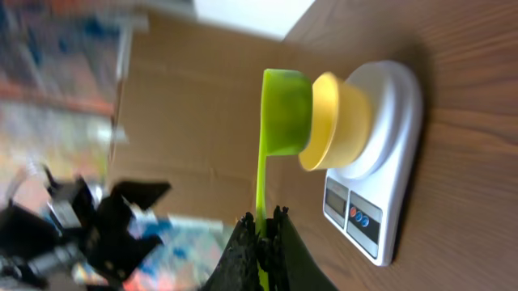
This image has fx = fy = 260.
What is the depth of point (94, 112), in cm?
102.8
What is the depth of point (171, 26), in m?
1.012
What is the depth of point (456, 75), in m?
0.232
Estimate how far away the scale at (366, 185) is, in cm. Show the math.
Actual span ≈ 21.5 cm
Edge pixels: (353, 243), (392, 62)
Span in pixels = sqrt((392 - 353)^2 + (243 - 62)^2) = 185 px
Depth = focal length * actual span / span in pixels = 260 * 21.5 / 185 = 30.2 cm
